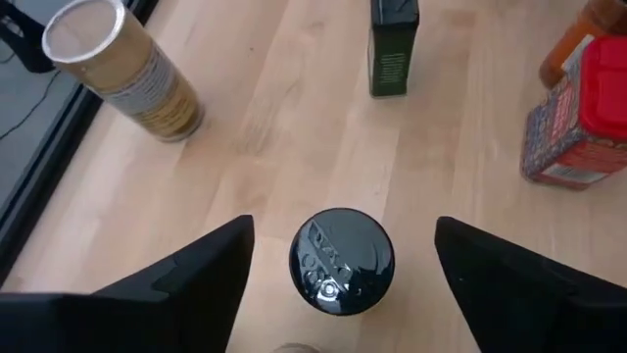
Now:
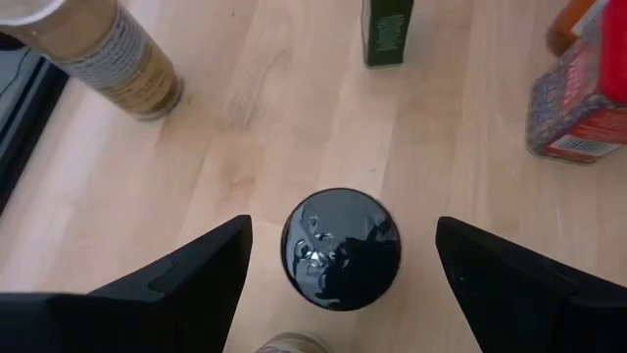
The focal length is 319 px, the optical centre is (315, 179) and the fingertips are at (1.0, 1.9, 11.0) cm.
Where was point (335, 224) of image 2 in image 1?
[338, 241]
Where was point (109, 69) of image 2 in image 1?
[141, 97]
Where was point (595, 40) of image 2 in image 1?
[577, 79]
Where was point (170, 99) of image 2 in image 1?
[192, 123]
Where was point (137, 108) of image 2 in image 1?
[162, 131]
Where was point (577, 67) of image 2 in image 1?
[563, 101]
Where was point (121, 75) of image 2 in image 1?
[152, 102]
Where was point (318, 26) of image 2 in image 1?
[328, 60]
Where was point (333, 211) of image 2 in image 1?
[337, 229]
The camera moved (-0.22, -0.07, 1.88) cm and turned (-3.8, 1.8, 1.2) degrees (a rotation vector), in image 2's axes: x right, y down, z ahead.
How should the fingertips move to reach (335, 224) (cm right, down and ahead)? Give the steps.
In image 1: (338, 241)
Lens distortion: small
With the camera's turn undone = (338, 241) rotated by (3.8, -1.8, -1.2) degrees = (329, 219)
Parallax in x = 329 - 335 = -6 px, too small to triangulate
Estimated depth ≈ 11.1 cm
Right of the camera = (x - centre x) · depth / focal length = (335 - 315) · 11.1 / 319 = 0.7 cm
Down from the camera = (y - centre y) · depth / focal length = (224 - 179) · 11.1 / 319 = 1.6 cm
Offset = (right, down, depth) - fingertips = (0.7, 1.6, 11.1) - (1.0, 1.9, 11.0) = (-0.3, -0.3, 0.1) cm
Would the fingertips close on that exact spot? yes
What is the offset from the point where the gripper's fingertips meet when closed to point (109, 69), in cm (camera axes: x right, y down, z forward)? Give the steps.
In image 1: (141, 97)
Lens distortion: small, but the parallax is too slight for a reliable depth
Estimated depth ≈ 20.7 cm
Right of the camera ≈ -13.6 cm
Down from the camera ≈ -7.3 cm
Offset = (right, down, depth) - fingertips = (-13.6, -7.3, 20.7) - (1.0, 1.9, 11.0) = (-14.6, -9.2, 9.7) cm
Would the fingertips close on that exact spot? no
